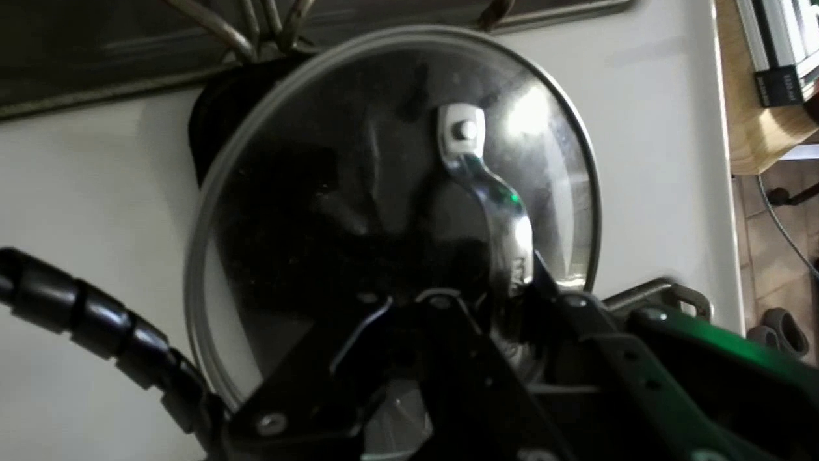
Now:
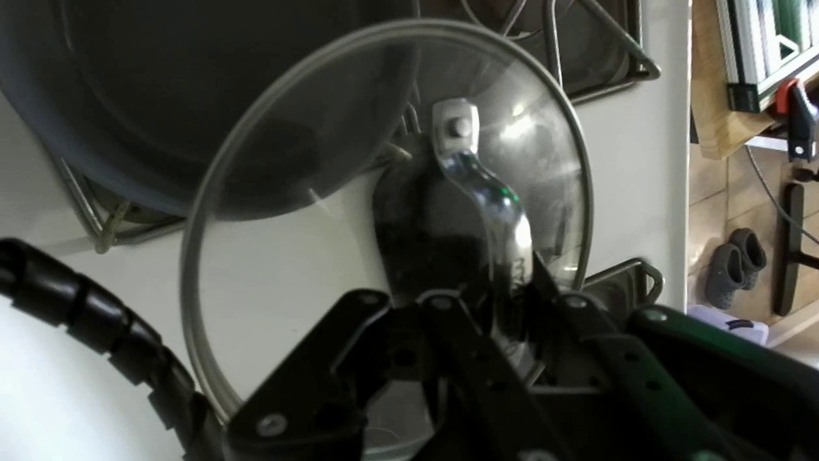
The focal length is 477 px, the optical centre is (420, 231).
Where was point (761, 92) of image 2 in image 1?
[801, 76]
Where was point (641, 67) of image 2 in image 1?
out of view
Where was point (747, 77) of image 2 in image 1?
[781, 58]
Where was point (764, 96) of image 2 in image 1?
[806, 81]
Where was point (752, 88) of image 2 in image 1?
[790, 70]
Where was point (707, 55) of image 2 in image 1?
[724, 36]
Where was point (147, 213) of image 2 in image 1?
out of view
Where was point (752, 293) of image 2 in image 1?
hidden
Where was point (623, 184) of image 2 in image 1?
[632, 154]
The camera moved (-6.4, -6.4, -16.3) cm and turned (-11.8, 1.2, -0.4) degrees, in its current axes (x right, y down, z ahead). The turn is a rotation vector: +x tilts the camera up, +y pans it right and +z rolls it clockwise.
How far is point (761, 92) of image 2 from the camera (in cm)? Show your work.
Same point in image 1: (801, 76)
Lens distortion: small
Without the rotation = (801, 76) rotated by (11.8, -1.2, 0.4) degrees = (821, -35)
Disparity in y = -35 - 92 = -127 px
Pixels from centre = -35 - 231 = -266 px
Depth = (focal length × move down - pixels from centre × move ahead) / disparity = (477 × (-6.4) - (-266) × (-16.3)) / (-127) = (-3052.8 - 4335.8) / (-127) = -7388.6 / (-127) = 58.2 cm
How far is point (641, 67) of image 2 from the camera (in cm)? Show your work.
Same point in image 1: out of view, so can't triangulate
Depth by eye ≈ 41.5 cm
